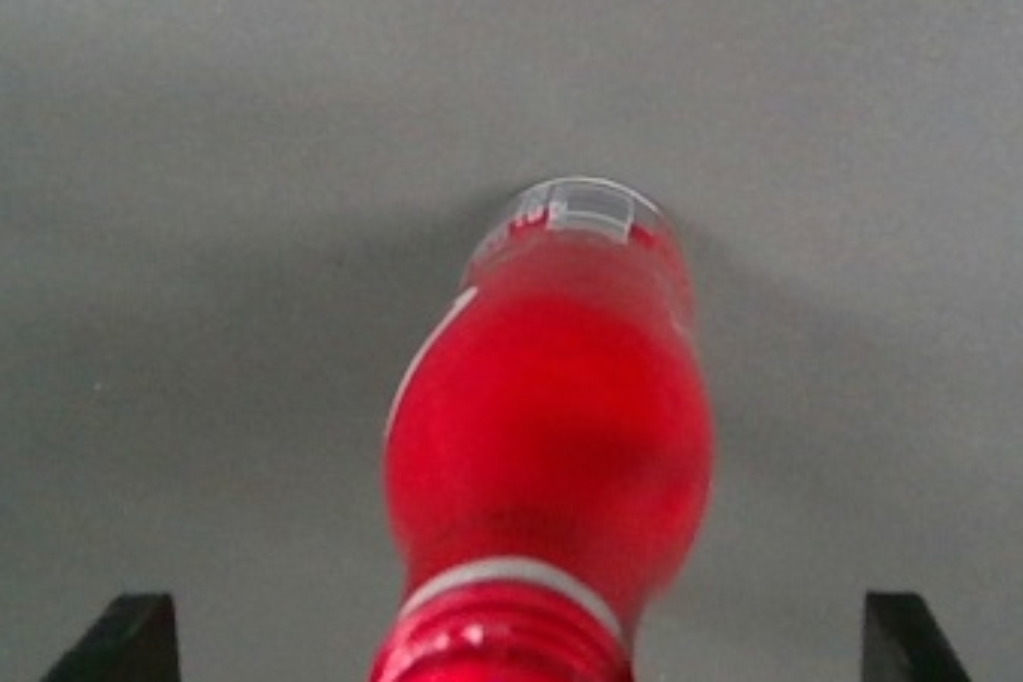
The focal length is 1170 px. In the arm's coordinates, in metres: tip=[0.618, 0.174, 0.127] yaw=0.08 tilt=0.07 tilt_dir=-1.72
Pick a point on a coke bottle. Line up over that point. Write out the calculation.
Coke bottle: at (541, 544)
Where the gripper would land: (508, 615)
Offset right in the picture ≈ 0.007 m
Offset up in the picture ≈ 0.021 m
Picture right, in the arm's axes = (cos(yaw), sin(yaw)) = (cos(0.08), sin(0.08)) = (0.997, 0.080)
Picture up, in the arm's axes = (-sin(yaw), cos(yaw)) = (-0.080, 0.997)
Move = offset right · picture right + offset up · picture up = 0.007 · (0.997, 0.080) + 0.021 · (-0.080, 0.997) = (0.005, 0.021) m
Goal = tip + move = (0.618, 0.174) + (0.005, 0.021) = (0.623, 0.195) m
Length of the move = √(0.005² + 0.021²) = 0.022 m
Already lined up (within 0.02 m)? 0.022 ≥ 0.02, so no
